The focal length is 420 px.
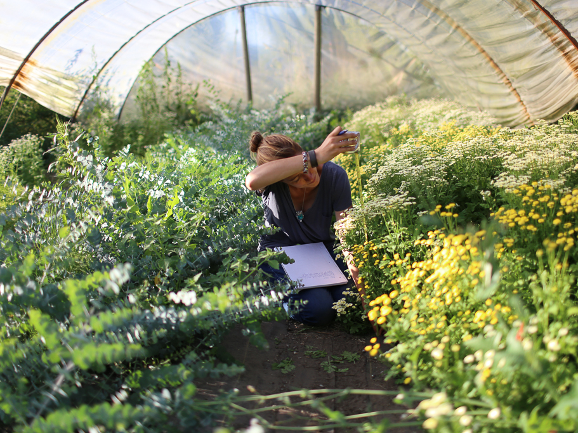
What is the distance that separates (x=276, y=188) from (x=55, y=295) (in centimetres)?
162

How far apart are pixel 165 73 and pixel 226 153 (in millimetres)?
4382

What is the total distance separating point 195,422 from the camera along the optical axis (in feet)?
4.68

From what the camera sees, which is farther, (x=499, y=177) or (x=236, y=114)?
(x=236, y=114)

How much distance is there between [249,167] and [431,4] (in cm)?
344

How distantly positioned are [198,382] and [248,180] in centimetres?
122

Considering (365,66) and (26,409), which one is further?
(365,66)

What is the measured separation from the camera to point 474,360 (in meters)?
1.61

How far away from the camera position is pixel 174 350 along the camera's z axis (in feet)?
6.35

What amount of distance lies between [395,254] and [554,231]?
718 mm

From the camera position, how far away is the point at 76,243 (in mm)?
2054

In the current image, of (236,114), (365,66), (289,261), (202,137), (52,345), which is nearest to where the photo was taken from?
(52,345)

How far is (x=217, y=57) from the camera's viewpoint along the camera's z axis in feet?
26.8

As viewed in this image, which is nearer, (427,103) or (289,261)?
(289,261)

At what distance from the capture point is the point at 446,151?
3038 mm

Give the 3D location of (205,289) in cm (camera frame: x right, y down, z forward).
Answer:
(-40, 35, 202)

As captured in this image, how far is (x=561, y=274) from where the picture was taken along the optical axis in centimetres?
149

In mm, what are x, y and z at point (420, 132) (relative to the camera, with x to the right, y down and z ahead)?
(1504, -954, 4735)

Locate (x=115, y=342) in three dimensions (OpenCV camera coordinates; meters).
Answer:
(-0.61, 0.45, 1.50)

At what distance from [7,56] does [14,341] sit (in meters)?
5.07

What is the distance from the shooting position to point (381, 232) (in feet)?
7.80

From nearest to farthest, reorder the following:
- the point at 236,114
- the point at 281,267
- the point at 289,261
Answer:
the point at 289,261 < the point at 281,267 < the point at 236,114

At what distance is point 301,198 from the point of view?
9.84ft
